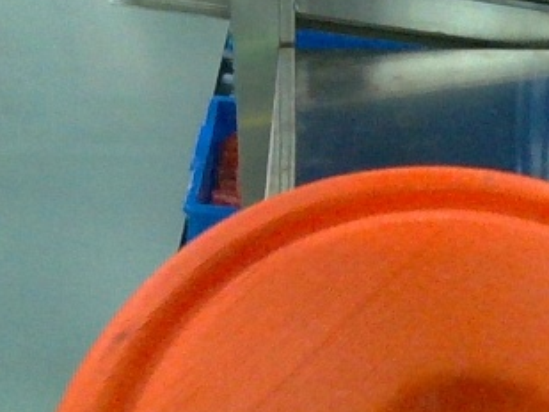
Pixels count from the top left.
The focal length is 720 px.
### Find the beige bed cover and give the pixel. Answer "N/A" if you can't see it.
N/A

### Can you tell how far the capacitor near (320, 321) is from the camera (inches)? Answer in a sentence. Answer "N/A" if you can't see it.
N/A

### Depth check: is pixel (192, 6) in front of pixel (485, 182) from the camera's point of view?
No

